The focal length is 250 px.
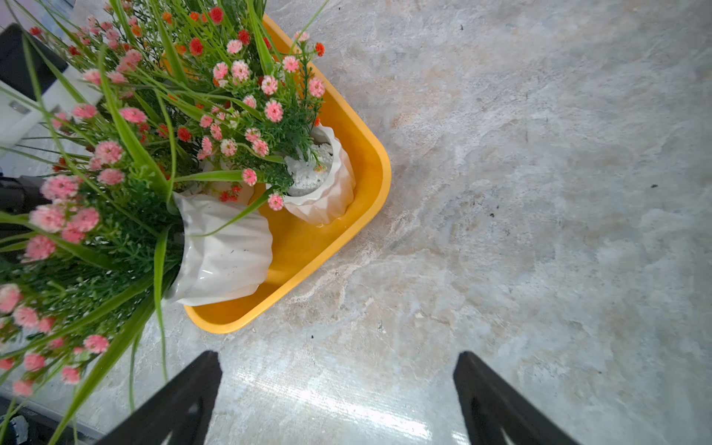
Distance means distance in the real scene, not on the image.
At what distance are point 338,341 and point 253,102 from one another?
0.254 metres

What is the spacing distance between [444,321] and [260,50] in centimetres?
30.2

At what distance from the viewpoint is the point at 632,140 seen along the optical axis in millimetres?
284

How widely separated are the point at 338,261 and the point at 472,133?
0.766ft

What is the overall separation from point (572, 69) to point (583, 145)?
0.098 metres

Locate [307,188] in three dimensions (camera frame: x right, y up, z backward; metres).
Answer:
(-0.034, 0.033, -0.255)

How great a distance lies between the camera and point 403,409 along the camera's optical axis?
27.3 centimetres

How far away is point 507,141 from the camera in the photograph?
312 millimetres

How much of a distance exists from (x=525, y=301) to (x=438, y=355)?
4.29 inches

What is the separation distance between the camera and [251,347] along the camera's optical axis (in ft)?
1.060

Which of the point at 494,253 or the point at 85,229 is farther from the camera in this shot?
the point at 494,253

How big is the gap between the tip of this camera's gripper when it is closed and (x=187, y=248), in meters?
0.158

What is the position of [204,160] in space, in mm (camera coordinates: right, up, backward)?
(-115, 49, -212)

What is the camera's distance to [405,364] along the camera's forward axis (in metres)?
0.282

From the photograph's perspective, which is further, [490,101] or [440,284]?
[490,101]

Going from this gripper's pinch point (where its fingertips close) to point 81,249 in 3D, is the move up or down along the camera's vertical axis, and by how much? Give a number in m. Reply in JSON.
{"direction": "up", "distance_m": 0.036}

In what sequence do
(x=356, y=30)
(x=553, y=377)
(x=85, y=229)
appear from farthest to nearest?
(x=356, y=30) > (x=553, y=377) > (x=85, y=229)

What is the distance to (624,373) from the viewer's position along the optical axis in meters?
0.241

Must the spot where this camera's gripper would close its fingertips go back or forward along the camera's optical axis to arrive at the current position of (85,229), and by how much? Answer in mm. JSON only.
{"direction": "forward", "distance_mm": 47}

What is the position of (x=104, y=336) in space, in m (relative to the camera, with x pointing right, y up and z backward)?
(-0.145, -0.065, -0.153)

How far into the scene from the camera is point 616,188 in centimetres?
27.6

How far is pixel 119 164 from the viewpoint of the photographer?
0.162 m

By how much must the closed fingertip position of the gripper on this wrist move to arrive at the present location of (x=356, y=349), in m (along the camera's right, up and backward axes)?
(0.018, -0.090, -0.201)

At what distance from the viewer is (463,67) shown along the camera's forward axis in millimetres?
347

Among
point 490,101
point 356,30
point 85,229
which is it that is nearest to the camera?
point 85,229

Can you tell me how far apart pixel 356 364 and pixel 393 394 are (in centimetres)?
4.9

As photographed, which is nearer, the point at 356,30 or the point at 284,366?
the point at 284,366
